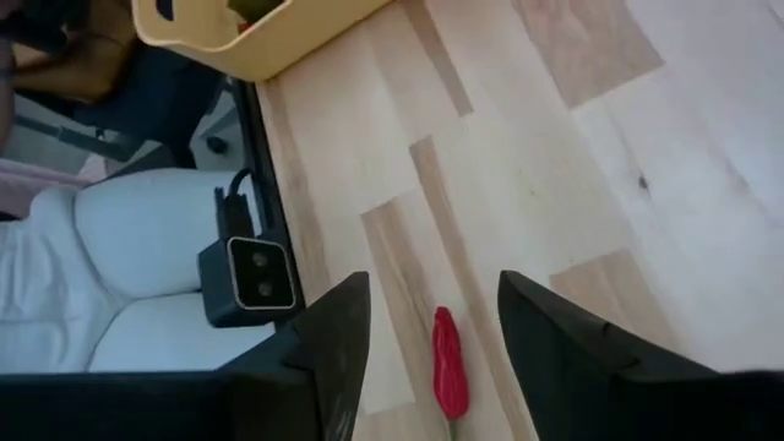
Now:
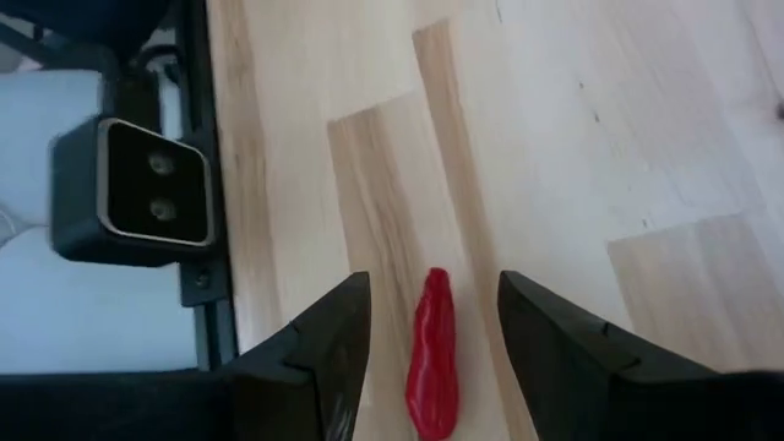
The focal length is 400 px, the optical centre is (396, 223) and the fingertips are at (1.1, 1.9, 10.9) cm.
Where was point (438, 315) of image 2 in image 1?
[447, 336]
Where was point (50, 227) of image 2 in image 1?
[204, 309]
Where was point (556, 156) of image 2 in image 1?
[511, 221]
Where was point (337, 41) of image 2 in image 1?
[360, 157]
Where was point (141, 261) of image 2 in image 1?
[255, 323]
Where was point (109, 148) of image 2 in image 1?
[233, 257]
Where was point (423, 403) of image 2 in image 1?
[444, 393]
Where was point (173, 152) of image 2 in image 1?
[266, 250]
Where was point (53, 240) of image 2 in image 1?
[207, 317]
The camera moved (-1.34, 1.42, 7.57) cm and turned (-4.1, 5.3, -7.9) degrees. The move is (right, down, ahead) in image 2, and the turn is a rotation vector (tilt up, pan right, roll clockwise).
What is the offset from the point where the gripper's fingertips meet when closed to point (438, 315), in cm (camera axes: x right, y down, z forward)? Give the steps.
In image 1: (447, 336)
Lens distortion: small
With the camera's turn undone = (447, 336) rotated by (4.1, -5.3, 7.9) degrees = (396, 308)
Parallax in x = 396 - 438 = -42 px
Pixels from centre = 396 - 396 = 0 px
Depth = (focal length · move right - pixels from centre · move ahead) / parallax = (400 · (-1.34) - 0 · 7.57) / (-42) = (-536 - 0) / (-42) = -536 / (-42) = 12.8 cm
Right of the camera = (x - centre x) · depth / focal length = (438 - 396) · 12.8 / 400 = 1.3 cm
Down from the camera = (y - centre y) · depth / focal length = (315 - 223) · 12.8 / 400 = 2.9 cm
Offset = (right, down, depth) - fingertips = (1.3, 2.9, 12.8) - (1.1, 1.9, 10.9) = (0.2, 1.0, 1.9) cm
Between the fingers? maybe
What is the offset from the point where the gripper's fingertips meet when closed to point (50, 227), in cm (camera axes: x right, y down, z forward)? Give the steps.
In image 1: (204, 309)
Lens distortion: small
With the camera's turn undone = (204, 309) rotated by (4.1, -5.3, 7.9) degrees = (150, 252)
Parallax in x = 150 - 50 = 100 px
Pixels from centre = 150 - 396 = -246 px
Depth = (focal length · move right - pixels from centre · move ahead) / parallax = (400 · (-1.34) - (-246) · 7.57) / 100 = (-536 - (-1862.22)) / 100 = 1326.22 / 100 = 13.3 cm
Right of the camera ≈ -11.7 cm
Down from the camera ≈ 0.1 cm
Offset = (right, down, depth) - fingertips = (-11.7, 0.1, 13.3) - (1.1, 1.9, 10.9) = (-12.8, -1.8, 2.4) cm
Between the fingers? no
